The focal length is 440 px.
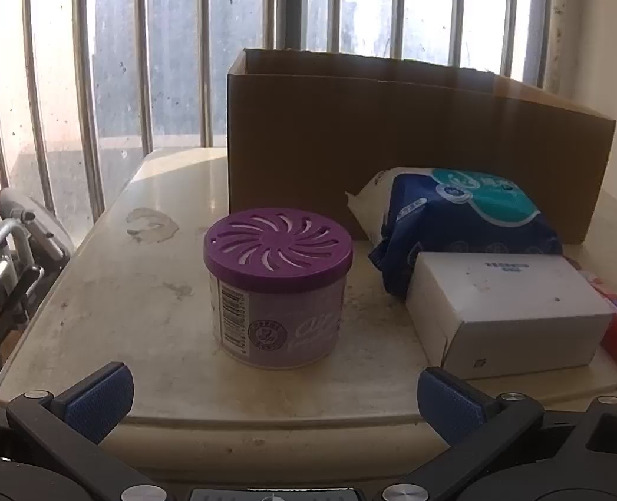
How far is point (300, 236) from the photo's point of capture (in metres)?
0.218

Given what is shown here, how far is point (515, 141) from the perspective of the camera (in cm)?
29.8

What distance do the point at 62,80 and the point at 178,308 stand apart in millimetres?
818

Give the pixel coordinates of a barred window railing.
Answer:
(180, 25)

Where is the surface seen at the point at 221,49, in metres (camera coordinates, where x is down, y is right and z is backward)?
(-0.414, -0.171, -0.827)

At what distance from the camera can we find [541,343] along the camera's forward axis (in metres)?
0.206

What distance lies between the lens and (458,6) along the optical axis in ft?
2.634

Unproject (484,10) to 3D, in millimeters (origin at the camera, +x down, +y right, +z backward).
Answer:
(-531, 398, -820)

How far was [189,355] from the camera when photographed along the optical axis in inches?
8.66

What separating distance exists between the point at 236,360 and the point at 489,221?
6.60 inches

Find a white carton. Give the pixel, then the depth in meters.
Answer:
[510,311], 0.201 meters

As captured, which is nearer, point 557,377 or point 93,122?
point 557,377

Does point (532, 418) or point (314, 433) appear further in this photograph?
point (314, 433)

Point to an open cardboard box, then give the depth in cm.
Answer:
(416,143), 29.6 cm

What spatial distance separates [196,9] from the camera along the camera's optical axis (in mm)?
779

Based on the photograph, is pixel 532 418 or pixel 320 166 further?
pixel 320 166

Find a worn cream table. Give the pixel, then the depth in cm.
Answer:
[133, 302], 25.7 cm

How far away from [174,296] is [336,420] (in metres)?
0.131

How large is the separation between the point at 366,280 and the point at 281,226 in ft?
0.298

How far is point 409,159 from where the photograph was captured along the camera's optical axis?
303mm

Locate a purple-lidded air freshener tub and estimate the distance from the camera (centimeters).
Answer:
(277, 287), 18.8 centimeters

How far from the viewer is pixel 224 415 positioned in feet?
0.614
